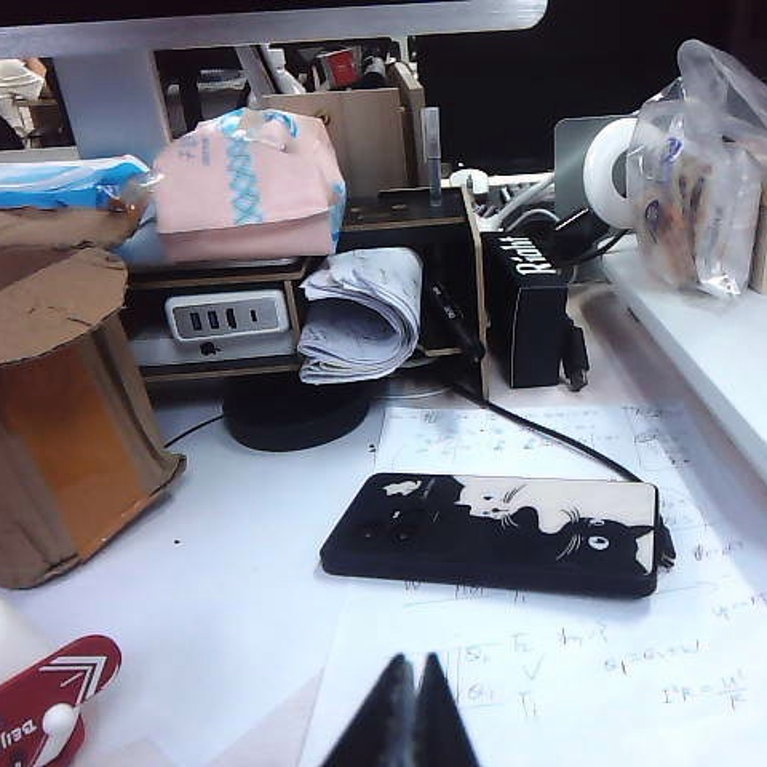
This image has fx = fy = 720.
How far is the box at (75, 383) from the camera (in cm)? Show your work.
Physical size ≈ 16.0 cm
Edge pixels: (75, 253), (75, 566)
Size in pixels = 566 - 253 = 313 px
Depth = focal length · physical size / size in pixels = 720 · 16.0 / 313 = 36.8 cm
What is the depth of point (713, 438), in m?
0.47
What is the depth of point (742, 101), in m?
0.48
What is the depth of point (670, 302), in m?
0.55
